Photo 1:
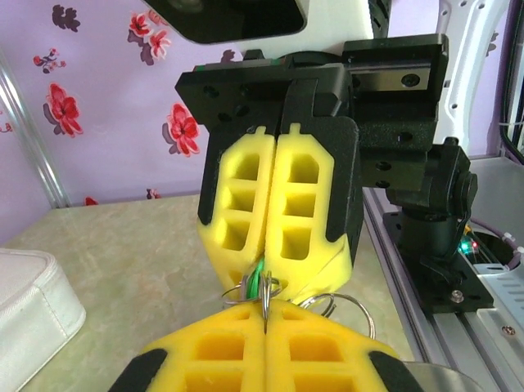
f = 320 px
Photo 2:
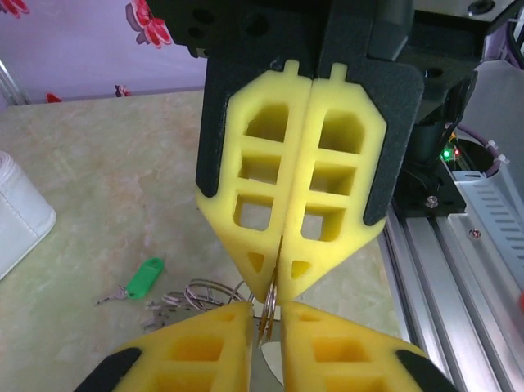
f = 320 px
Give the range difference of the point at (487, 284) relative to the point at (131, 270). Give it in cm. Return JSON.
{"estimate_cm": -5.4}
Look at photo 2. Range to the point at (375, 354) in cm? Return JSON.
{"estimate_cm": 6.2}
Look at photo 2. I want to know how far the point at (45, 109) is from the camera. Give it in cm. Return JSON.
{"estimate_cm": 66.4}
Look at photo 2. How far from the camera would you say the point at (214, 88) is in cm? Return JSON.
{"estimate_cm": 8.0}
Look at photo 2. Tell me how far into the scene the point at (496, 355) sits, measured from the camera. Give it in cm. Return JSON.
{"estimate_cm": 23.4}
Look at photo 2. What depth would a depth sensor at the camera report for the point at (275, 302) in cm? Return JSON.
{"estimate_cm": 9.1}
